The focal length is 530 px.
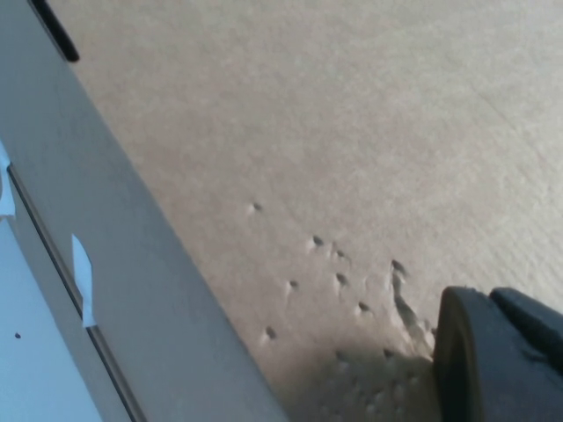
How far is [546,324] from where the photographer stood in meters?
0.098

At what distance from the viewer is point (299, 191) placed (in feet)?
0.441

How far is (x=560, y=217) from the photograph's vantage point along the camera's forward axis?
0.506 feet

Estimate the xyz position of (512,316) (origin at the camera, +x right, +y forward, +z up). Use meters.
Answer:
(0.044, 0.101, -0.019)

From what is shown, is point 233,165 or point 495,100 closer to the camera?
point 233,165

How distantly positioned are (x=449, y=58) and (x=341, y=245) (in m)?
0.089

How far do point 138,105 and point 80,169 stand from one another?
0.044 meters

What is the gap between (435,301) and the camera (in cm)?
12.8

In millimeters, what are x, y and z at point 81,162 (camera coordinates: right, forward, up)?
(-59, 164, 17)

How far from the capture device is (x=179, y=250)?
4.79 inches

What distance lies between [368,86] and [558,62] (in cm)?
8.3

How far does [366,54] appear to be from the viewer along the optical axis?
16.9cm

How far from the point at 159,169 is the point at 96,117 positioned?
23mm

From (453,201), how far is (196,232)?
72mm

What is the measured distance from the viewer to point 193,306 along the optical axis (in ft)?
0.422

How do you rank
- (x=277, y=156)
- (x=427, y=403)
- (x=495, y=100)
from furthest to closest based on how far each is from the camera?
1. (x=495, y=100)
2. (x=277, y=156)
3. (x=427, y=403)

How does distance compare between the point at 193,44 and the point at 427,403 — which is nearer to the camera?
the point at 427,403

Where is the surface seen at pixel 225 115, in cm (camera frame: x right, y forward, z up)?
(-1.3, 14.1, 2.7)

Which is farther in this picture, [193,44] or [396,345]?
[193,44]

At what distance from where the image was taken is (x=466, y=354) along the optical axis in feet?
0.295

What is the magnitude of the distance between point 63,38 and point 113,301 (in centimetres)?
9.7

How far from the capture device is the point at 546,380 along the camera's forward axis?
7.9 centimetres

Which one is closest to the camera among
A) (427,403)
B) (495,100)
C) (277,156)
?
(427,403)
